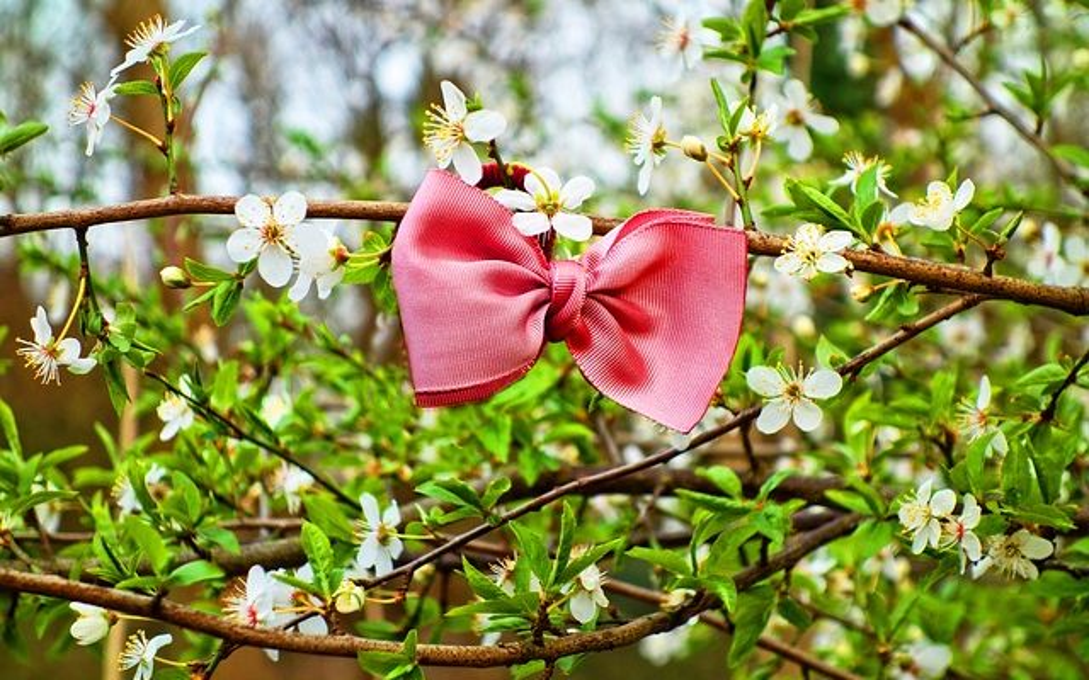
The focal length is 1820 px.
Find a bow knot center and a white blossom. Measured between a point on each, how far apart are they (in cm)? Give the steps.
Bow knot center: pixel (565, 298), depth: about 46.0 cm
White blossom: pixel (460, 133), depth: about 46.6 cm
Gap across the image: about 5.0 cm
Depth gap = 46.6 - 46.0 = 0.6 cm
Straight-line distance = sqrt(gap across the image^2 + depth gap^2) = sqrt(5.0^2 + 0.6^2) = 5.0 cm
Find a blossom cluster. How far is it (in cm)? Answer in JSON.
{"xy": [963, 538], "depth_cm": 47.7}
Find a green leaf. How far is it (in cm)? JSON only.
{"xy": [564, 544], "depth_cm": 46.3}
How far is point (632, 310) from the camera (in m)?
0.467
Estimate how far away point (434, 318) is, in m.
0.444
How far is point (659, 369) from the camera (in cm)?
46.4
